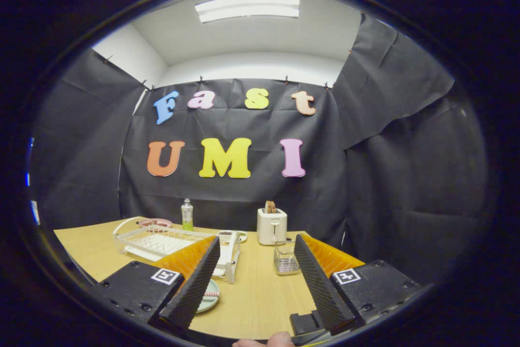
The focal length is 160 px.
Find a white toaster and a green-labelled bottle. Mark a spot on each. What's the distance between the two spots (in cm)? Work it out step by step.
White toaster: pixel (272, 226), depth ≈ 63.0 cm
Green-labelled bottle: pixel (186, 215), depth ≈ 66.3 cm
Gap in the image plane ≈ 40.4 cm
Depth gap = 66.3 - 63.0 = 3.3 cm
Straight-line distance = sqrt(gap in the image plane^2 + depth gap^2) = sqrt(40.4^2 + 3.3^2) = 40.5 cm
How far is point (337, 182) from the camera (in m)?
1.001
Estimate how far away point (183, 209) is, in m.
0.664
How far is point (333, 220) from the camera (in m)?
0.972
